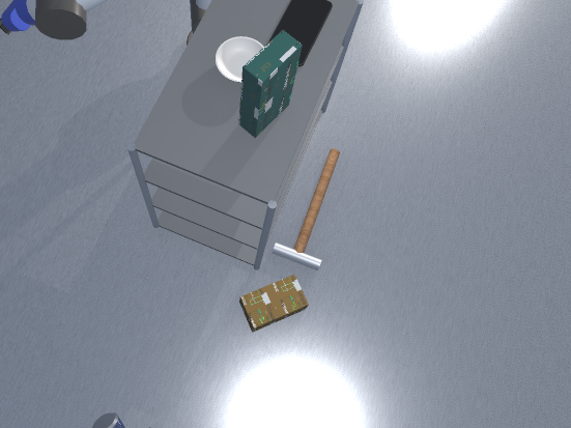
[request] Estimate how far the spot at column 308, row 223 lies from the phone at column 304, row 21 in the physical scene. Answer in m. Just the number.
[reply] 0.47
[request] Is the phone at column 304, row 21 nearer to the point the photo was taken from than the box at column 273, row 303? Write 1 for yes and 0 for no.
[reply] 1
[request] How far does the camera sit from the hammer at column 310, row 219 (m)? Just the number.
[reply] 1.35
[request] How far is the hammer at column 310, row 219 to the box at column 273, row 303 (m)? Just the number.
[reply] 0.22
[request] Based on this photo, what's the distance between the spot at column 156, row 150 and the spot at column 166, row 206 (m)? Just the number.
[reply] 0.27
